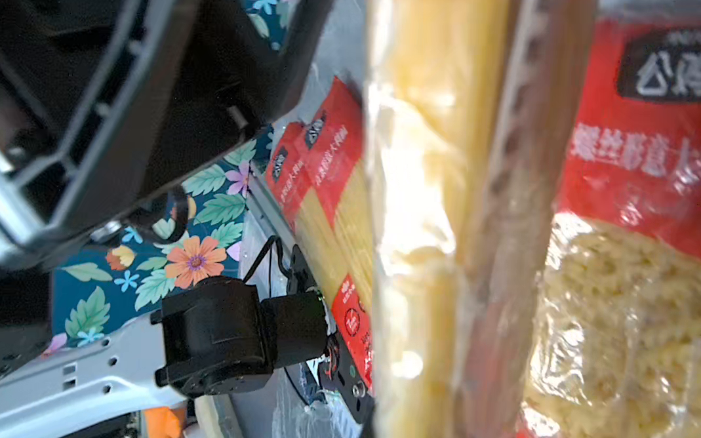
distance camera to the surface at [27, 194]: 4.2 in
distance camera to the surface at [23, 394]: 14.4 in
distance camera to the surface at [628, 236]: 5.8 in
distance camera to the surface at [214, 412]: 31.2 in
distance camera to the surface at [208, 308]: 15.8 in
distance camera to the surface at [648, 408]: 5.6 in
